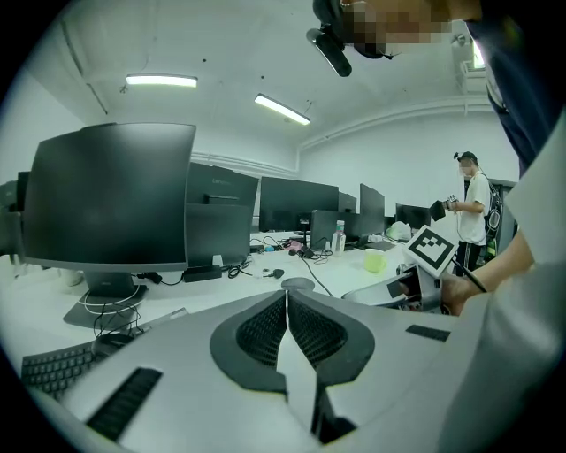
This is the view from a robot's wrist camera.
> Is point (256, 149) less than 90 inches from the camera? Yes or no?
No
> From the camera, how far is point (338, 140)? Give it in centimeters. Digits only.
277.8
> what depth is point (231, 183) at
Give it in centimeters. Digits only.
67.6
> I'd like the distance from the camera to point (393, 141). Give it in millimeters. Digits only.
1847
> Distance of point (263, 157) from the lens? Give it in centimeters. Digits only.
310.1
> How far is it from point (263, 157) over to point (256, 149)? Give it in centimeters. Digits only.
27.6
